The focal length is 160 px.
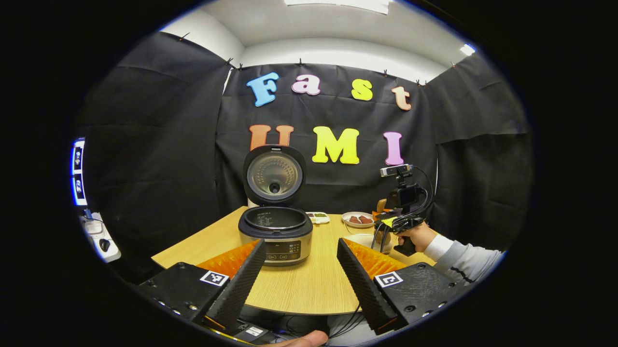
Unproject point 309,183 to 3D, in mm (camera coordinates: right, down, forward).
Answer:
(13, 62, 1045)

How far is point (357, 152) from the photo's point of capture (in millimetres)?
1054

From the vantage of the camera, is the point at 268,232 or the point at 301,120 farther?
the point at 301,120

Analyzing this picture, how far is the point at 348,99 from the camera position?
3.395ft

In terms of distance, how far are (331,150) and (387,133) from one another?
0.49 m

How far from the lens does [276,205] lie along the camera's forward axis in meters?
0.53

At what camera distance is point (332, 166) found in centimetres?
105.2

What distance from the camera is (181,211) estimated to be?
0.70 m

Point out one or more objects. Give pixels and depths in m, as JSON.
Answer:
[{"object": "small dish", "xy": [358, 219], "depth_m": 0.753}, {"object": "wooden table", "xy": [309, 289], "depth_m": 0.278}, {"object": "rice cooker", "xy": [275, 235], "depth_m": 0.348}]

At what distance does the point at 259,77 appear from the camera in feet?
3.27

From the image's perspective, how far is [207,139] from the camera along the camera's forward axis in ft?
2.95

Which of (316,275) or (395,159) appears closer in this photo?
(316,275)

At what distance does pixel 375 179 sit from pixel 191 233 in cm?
138.1

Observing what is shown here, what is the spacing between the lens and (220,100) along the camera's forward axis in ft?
3.07

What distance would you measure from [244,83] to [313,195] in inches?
46.90

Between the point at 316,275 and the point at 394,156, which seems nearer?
the point at 316,275

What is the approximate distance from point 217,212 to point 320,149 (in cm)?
94.2

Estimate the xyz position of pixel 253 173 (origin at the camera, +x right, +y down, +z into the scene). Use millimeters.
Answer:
(-186, -10, 511)
